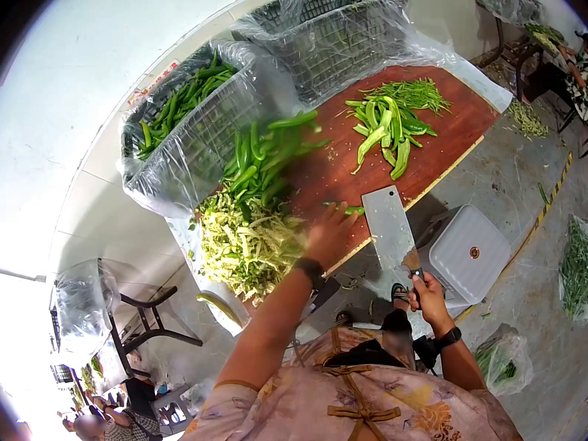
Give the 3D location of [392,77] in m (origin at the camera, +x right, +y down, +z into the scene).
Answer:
(0.305, -0.471, 0.574)

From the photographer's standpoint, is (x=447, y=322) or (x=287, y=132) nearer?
(x=447, y=322)

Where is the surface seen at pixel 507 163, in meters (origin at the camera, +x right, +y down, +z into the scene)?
(1.459, -0.429, 0.997)

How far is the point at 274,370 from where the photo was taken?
0.245m

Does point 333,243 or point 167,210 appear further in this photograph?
point 167,210

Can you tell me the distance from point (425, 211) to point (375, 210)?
805mm

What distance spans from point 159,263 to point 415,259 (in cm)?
163.7

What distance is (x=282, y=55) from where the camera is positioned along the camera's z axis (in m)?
0.446

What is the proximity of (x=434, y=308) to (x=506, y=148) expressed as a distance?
5.233ft

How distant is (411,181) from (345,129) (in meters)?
0.229

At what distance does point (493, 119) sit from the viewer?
443mm

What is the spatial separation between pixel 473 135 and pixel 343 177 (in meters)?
0.424

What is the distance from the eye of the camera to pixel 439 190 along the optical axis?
1.112 metres

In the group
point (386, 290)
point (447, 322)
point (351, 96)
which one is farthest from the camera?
point (386, 290)

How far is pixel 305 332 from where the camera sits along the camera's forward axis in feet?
3.721

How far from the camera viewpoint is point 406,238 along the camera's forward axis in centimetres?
44.9

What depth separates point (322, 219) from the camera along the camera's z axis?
487mm

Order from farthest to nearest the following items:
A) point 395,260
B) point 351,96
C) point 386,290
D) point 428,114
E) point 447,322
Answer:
1. point 386,290
2. point 351,96
3. point 428,114
4. point 395,260
5. point 447,322

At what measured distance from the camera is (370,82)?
58.8 centimetres

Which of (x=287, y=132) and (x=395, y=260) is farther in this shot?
(x=287, y=132)

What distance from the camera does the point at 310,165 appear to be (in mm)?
579

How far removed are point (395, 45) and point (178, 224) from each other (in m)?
0.928

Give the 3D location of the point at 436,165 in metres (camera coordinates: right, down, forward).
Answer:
(0.360, -0.145, 0.481)
